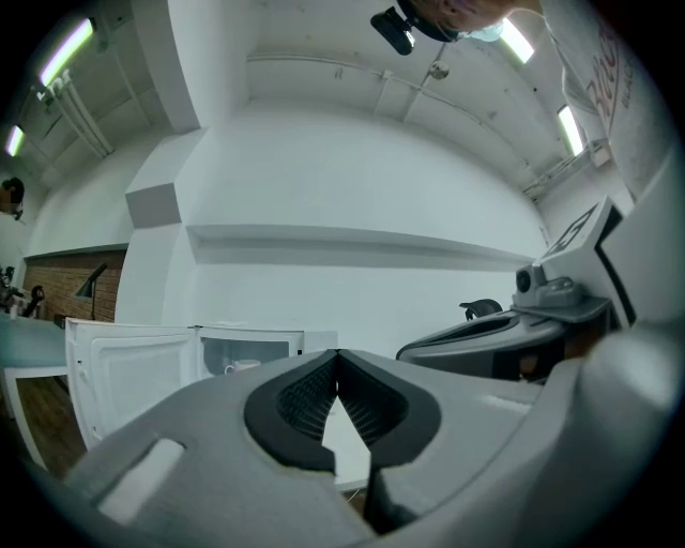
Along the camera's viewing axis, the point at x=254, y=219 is 28.2 inches out.
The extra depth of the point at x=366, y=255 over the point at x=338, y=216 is 5.9 inches.
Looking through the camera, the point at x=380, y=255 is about 39.1 inches away.
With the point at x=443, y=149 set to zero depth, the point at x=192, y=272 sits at -29.9 inches.
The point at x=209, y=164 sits 28.8 inches from the camera.
